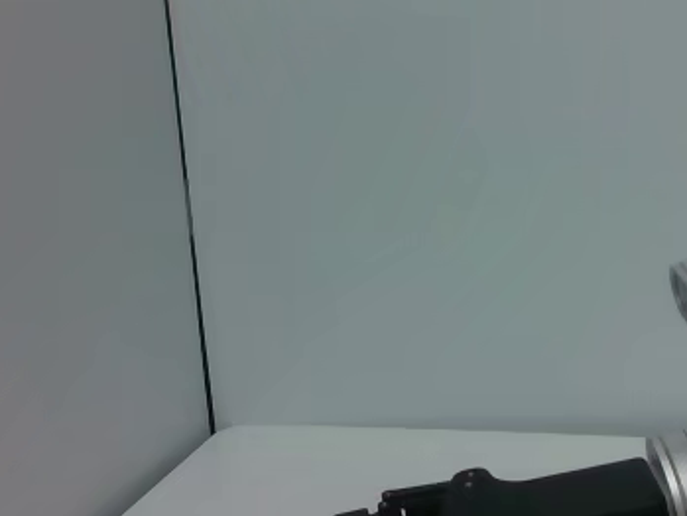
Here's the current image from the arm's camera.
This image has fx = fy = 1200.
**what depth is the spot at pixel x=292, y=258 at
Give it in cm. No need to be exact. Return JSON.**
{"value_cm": 93}

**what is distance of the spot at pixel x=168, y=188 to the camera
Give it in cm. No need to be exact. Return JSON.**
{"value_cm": 90}

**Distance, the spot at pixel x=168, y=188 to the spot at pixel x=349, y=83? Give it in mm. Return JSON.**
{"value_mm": 158}

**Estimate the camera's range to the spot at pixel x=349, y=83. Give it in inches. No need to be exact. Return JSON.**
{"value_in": 35}

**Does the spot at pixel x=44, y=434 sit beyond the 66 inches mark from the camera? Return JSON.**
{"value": false}

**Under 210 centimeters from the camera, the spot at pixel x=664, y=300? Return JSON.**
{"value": true}

